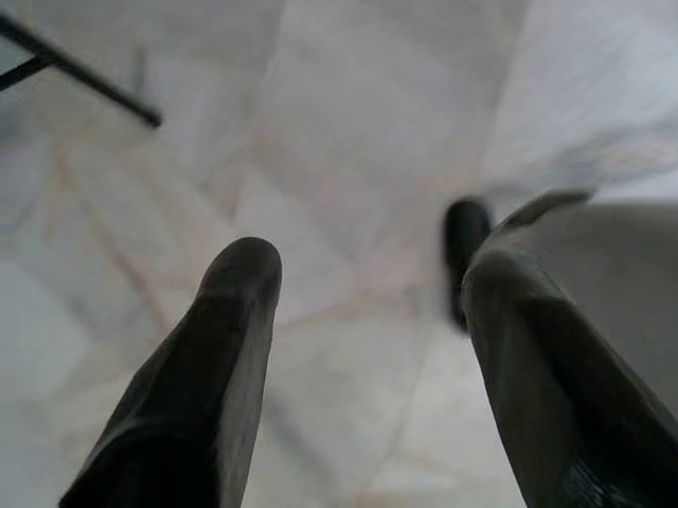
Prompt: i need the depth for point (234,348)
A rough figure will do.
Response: 0.06 m

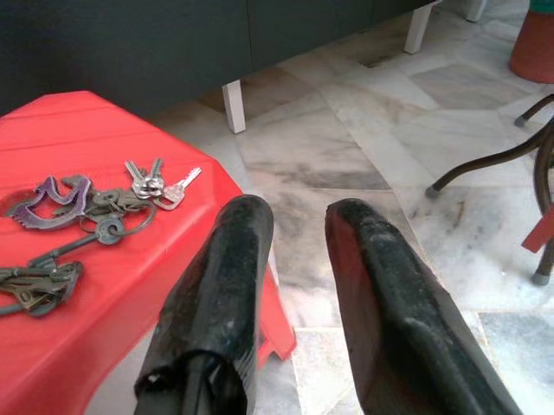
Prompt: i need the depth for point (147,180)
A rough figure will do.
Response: 0.27 m

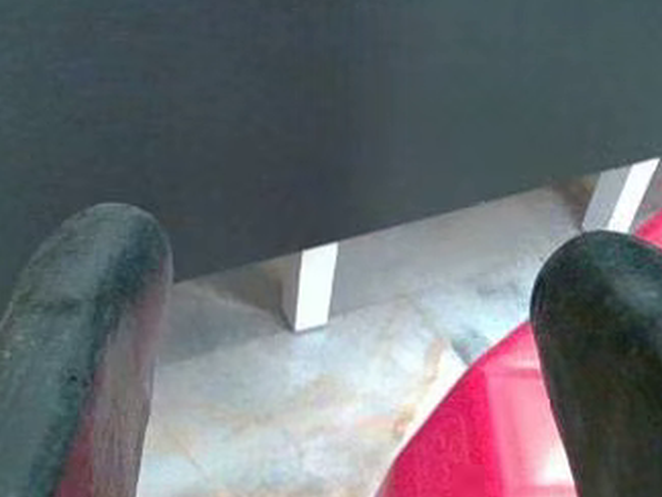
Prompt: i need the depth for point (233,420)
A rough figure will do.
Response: 0.79 m

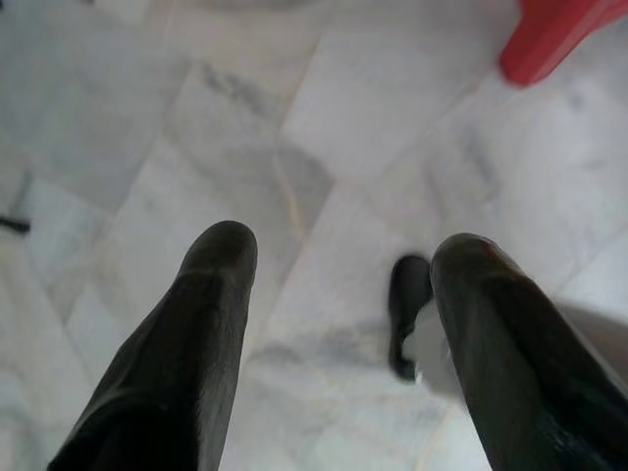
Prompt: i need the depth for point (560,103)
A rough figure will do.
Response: 0.61 m

